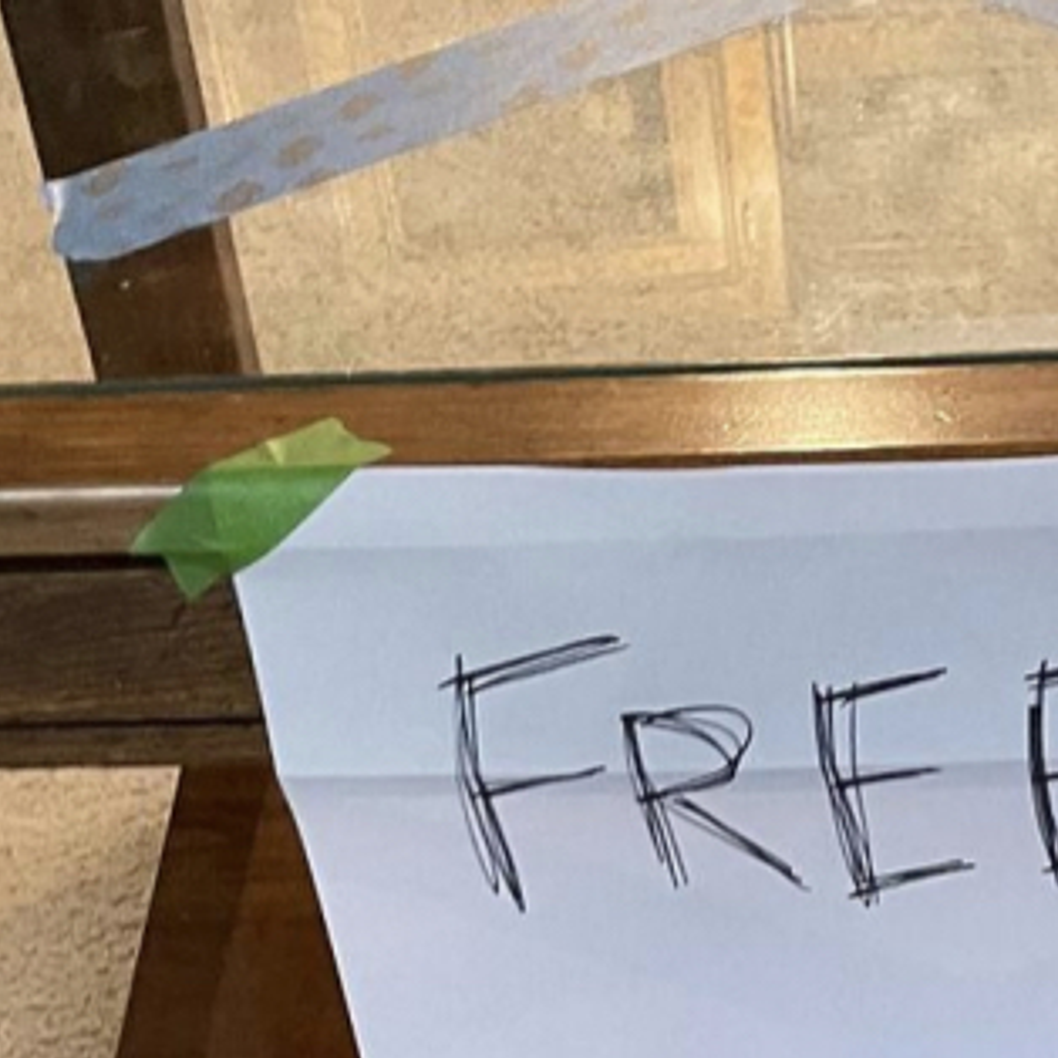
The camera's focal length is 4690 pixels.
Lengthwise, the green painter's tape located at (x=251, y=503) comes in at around 7 cm.
